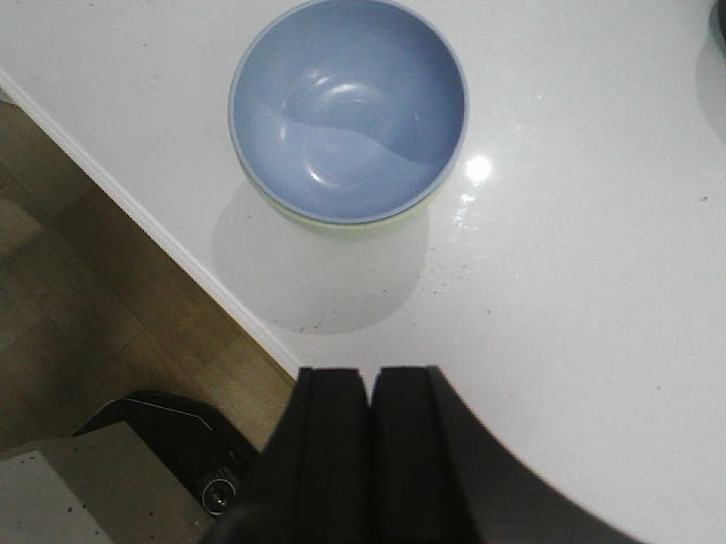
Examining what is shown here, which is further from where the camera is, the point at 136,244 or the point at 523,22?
the point at 136,244

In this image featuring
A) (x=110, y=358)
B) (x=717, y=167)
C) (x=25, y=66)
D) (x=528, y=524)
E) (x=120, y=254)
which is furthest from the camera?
(x=120, y=254)

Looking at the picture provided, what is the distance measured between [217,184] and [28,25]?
209 mm

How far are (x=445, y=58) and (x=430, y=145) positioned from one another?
0.051 m

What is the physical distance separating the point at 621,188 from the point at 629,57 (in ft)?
0.373

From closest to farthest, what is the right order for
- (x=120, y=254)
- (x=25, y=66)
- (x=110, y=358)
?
(x=25, y=66) → (x=110, y=358) → (x=120, y=254)

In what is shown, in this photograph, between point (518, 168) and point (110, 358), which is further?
point (110, 358)

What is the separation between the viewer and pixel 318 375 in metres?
0.107

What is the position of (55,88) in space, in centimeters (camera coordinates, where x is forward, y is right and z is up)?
(41.1, -22.2, 12.4)

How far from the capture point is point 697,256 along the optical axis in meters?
0.359

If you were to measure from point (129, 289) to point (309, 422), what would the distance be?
1.148 metres

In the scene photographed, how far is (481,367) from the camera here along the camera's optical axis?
1.100ft

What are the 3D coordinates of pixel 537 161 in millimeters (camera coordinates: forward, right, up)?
(386, 122, 67)

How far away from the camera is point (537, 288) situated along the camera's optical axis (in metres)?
0.352

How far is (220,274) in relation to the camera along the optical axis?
0.358m

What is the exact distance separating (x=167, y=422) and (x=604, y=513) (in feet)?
2.660

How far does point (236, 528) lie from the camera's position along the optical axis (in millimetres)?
71

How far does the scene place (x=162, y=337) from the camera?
1107 millimetres

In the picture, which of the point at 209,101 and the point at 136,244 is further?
the point at 136,244

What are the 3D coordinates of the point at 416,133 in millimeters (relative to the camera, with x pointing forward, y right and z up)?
(358, 37, 81)

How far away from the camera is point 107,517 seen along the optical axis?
655 millimetres

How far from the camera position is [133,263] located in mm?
1166

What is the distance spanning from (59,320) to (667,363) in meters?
1.111
